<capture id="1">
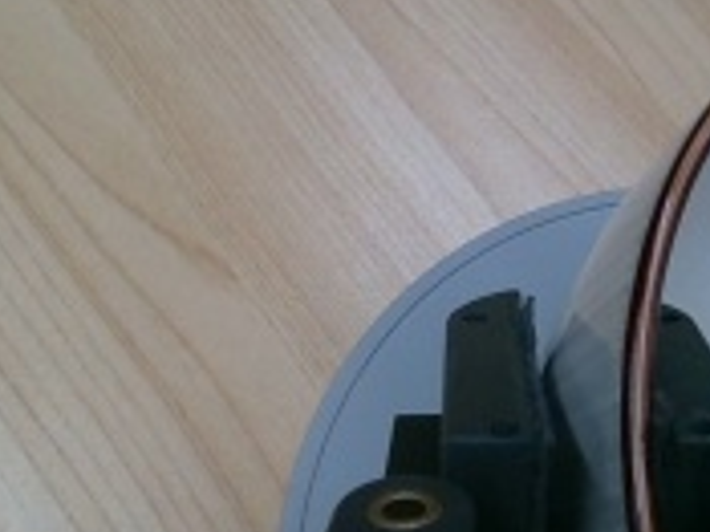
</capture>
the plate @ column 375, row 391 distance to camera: 0.17 m
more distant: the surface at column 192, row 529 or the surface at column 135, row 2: The surface at column 135, row 2
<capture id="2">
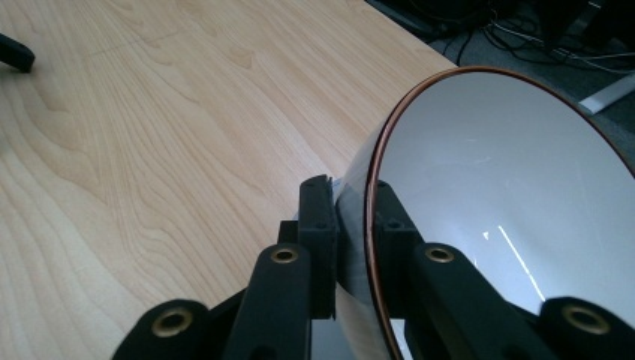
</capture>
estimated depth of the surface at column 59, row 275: 0.20 m
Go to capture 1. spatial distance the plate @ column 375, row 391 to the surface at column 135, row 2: 0.12 m
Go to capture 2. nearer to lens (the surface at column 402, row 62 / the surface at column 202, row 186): The surface at column 202, row 186
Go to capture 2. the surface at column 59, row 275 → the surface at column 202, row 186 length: 0.10 m
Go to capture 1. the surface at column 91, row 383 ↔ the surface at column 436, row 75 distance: 0.10 m
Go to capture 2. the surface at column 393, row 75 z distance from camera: 0.33 m
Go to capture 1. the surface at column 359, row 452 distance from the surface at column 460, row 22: 0.11 m
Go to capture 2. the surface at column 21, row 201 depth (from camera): 0.23 m
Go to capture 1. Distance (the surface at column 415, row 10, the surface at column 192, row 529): 0.13 m
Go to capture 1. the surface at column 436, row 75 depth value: 0.21 m
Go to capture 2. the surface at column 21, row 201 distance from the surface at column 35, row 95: 0.12 m
